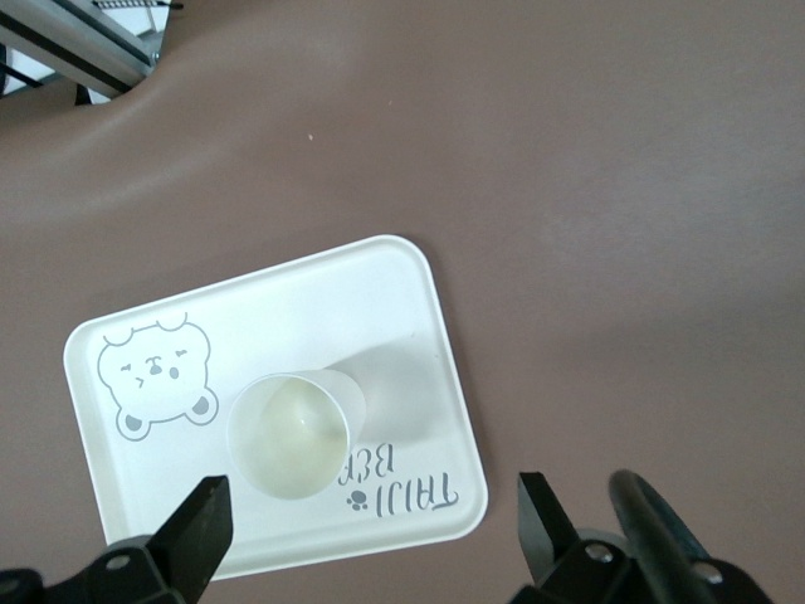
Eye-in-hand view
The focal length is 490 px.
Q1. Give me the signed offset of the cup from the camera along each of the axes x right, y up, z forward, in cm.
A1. [-8.4, -9.4, 37.0]

